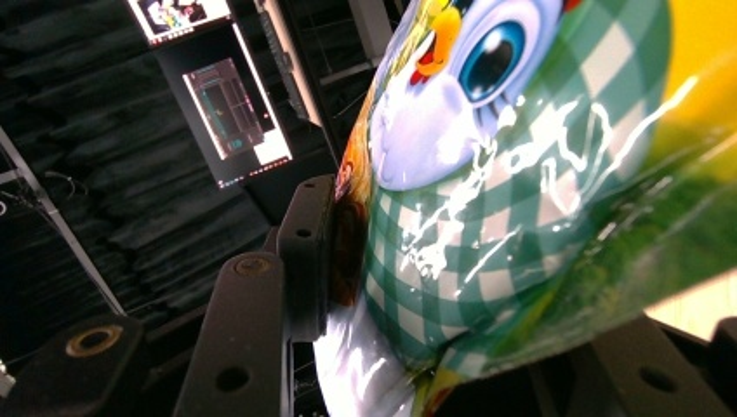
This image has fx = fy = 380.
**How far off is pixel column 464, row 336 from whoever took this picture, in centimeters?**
5.9 centimeters

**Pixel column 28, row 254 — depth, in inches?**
86.8 inches

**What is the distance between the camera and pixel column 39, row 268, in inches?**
88.2 inches

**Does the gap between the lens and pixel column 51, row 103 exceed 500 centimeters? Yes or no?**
no

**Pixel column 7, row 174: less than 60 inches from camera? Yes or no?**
no

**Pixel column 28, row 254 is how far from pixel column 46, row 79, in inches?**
40.4 inches

